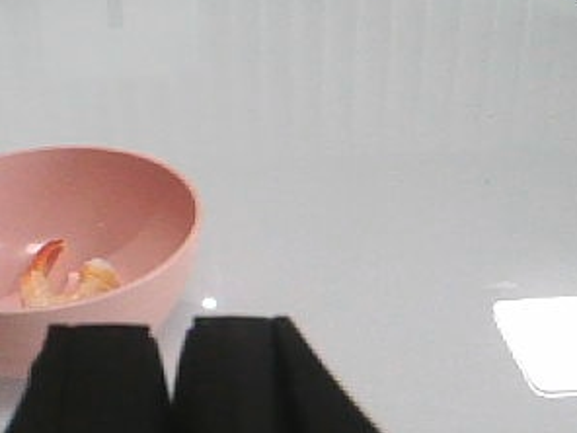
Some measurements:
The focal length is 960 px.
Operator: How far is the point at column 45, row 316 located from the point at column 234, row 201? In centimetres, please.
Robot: 20.3 cm
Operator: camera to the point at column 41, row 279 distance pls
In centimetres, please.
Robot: 42.7 cm
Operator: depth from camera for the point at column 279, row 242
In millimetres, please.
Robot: 485 mm
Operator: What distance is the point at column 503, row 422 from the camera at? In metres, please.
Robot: 0.381 m
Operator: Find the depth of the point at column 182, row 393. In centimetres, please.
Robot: 10.3 cm
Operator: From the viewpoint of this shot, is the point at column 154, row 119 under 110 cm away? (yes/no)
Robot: Yes
